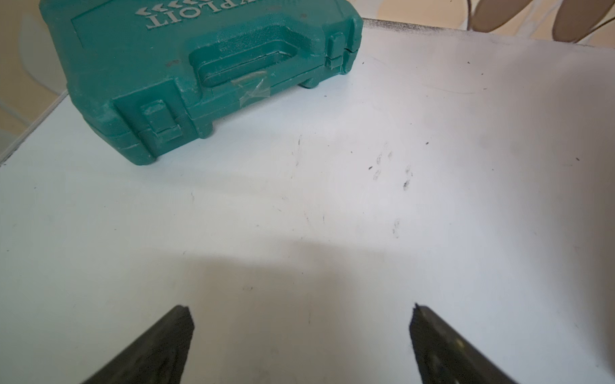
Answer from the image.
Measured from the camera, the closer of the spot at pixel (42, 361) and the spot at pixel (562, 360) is the spot at pixel (42, 361).
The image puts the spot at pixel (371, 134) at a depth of 21 centimetres.
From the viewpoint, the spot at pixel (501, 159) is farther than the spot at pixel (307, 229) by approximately 5 centimetres.
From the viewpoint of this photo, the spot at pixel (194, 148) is 19 centimetres away.
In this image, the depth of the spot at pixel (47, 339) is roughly 12 centimetres.
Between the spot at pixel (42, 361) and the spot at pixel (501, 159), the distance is 35 centimetres.
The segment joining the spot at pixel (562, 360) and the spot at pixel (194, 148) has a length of 28 centimetres.
